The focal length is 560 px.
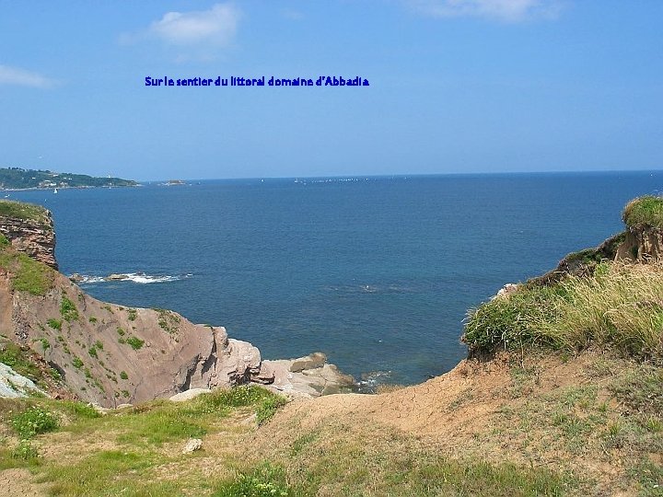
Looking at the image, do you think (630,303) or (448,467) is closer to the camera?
(448,467)

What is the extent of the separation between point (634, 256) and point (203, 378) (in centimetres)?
2662

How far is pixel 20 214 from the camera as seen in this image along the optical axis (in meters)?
45.4

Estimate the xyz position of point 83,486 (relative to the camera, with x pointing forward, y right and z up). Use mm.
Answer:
(10891, -4797, -4601)

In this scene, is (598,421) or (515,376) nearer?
(598,421)

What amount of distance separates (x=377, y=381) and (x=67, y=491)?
35.3 meters

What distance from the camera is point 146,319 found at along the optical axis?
37.2m

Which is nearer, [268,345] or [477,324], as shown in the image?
[477,324]

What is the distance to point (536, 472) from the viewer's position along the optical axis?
28.3 ft

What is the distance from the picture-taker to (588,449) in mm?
8836

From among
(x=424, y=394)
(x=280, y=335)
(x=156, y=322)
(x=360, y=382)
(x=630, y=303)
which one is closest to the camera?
(x=630, y=303)

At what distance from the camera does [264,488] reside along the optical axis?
963 centimetres

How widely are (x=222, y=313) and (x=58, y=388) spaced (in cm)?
3826

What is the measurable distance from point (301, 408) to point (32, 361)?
1392 centimetres

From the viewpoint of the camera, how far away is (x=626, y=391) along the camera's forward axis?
9.68m

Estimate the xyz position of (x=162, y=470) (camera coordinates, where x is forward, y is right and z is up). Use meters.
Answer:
(11.87, -3.56, -4.68)

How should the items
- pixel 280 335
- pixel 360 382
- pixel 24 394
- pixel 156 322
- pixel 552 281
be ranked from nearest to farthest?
pixel 24 394
pixel 552 281
pixel 156 322
pixel 360 382
pixel 280 335

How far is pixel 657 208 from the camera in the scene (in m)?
20.9

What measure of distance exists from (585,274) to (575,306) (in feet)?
23.9

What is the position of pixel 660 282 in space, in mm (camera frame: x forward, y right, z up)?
(11516, 6729, -687)

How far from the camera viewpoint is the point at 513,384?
11422 mm

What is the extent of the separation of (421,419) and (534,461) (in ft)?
10.6

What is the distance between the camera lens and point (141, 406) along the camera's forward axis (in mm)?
17875
